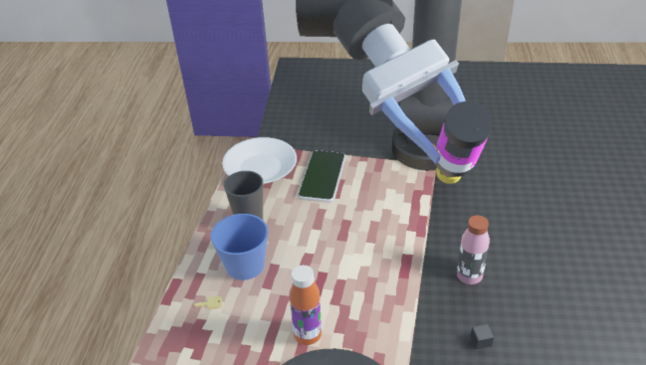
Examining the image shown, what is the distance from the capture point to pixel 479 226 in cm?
99.7

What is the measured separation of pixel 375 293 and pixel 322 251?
0.130 metres

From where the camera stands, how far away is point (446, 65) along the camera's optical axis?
757 millimetres

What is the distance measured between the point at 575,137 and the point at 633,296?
0.418m

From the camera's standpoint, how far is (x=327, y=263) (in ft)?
3.653

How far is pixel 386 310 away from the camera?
1.032 metres

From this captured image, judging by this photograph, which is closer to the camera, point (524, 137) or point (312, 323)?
point (312, 323)

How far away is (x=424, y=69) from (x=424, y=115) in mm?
485

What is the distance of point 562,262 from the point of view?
1095 mm

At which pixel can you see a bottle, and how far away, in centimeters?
[462, 139], 66.0 centimeters

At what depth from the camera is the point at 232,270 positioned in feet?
3.517

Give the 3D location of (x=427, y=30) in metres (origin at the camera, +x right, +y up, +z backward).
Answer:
(0.176, 0.257, -1.123)

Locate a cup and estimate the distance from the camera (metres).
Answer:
(241,240), 1.123 metres

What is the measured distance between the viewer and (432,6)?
1.094 m

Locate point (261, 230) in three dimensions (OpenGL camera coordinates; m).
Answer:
(-0.101, -0.079, -1.095)

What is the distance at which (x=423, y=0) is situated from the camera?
43.21 inches

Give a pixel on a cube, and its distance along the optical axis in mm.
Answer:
(482,336), 959 mm

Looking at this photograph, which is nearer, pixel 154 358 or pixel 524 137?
pixel 154 358

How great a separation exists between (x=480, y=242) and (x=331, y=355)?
0.283m
